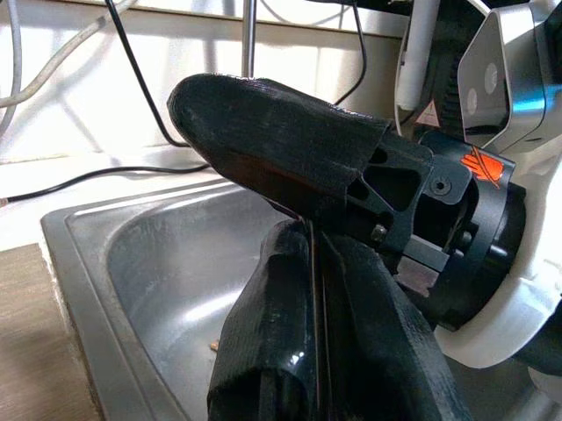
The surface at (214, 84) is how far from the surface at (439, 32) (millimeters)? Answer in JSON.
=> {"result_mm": 611}
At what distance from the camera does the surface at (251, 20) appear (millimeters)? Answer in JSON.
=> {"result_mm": 435}
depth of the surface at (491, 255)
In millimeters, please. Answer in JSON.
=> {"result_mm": 93}
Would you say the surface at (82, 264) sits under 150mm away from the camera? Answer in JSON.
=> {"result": false}
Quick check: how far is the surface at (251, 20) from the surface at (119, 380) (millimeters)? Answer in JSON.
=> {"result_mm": 413}
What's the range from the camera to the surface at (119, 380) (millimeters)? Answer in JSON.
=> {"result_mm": 196}
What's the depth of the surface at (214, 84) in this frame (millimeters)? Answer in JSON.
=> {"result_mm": 94}
